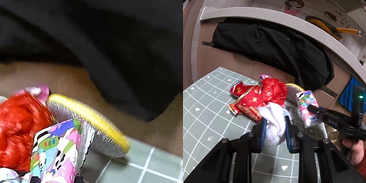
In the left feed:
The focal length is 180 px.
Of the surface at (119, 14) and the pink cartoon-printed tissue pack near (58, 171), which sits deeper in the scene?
The surface at (119, 14) is further.
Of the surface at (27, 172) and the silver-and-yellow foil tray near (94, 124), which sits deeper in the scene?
The surface at (27, 172) is further.
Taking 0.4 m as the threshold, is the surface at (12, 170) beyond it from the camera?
Nope.
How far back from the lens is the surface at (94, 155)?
22.5 cm, roughly.
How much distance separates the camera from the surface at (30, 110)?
Depth: 20.0 cm.
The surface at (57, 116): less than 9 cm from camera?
Nope.
